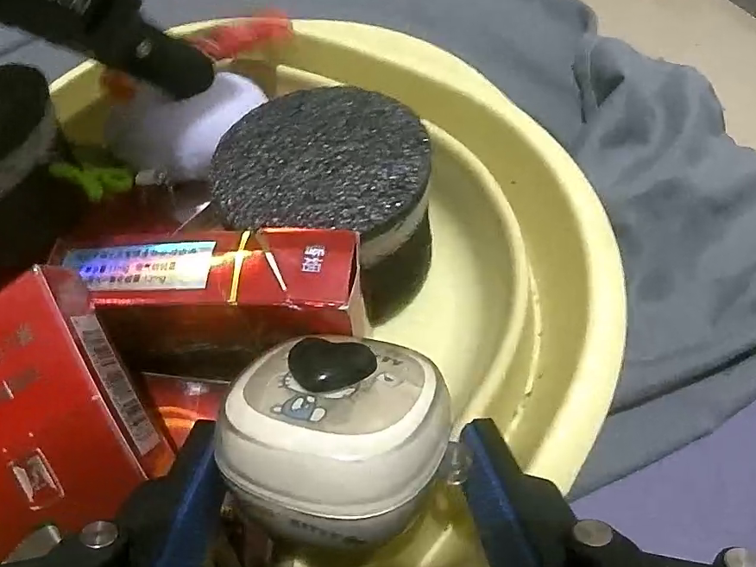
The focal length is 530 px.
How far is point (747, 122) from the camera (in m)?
1.015
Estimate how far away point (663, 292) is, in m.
0.203
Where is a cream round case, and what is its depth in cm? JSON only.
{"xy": [336, 439], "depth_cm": 9.7}
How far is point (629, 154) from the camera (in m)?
0.229
